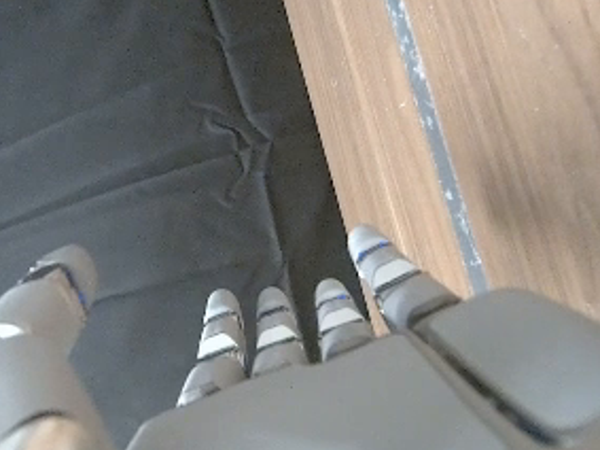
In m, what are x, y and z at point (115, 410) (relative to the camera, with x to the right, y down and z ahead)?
(-0.196, 0.180, 0.460)

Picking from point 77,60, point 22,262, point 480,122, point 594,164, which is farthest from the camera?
point 77,60

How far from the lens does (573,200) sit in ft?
0.605

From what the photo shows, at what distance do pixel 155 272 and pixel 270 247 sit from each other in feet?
0.415

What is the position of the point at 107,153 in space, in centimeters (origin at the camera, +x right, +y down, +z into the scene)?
(-21.9, -7.4, 50.5)

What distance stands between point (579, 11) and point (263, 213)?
0.375 metres

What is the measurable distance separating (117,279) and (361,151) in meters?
0.278

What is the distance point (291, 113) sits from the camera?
53.6 centimetres

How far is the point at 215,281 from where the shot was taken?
1.629ft

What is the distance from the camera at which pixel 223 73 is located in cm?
53.3

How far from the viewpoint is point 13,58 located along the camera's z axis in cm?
51.8

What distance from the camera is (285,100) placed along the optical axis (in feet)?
1.761

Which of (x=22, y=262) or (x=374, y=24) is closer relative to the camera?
(x=374, y=24)

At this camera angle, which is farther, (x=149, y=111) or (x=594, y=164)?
(x=149, y=111)

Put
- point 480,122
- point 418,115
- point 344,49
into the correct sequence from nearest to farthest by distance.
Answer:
point 480,122 → point 418,115 → point 344,49

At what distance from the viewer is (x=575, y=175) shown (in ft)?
0.593

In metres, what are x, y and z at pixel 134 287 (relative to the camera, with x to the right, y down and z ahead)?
(-0.181, 0.062, 0.483)

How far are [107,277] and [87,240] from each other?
0.143 feet

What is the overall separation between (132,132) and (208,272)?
17.0 centimetres

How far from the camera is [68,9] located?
1.753 ft

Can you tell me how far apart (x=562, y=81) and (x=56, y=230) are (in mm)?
472

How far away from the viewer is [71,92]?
1.689ft

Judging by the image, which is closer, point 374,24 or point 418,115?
point 418,115
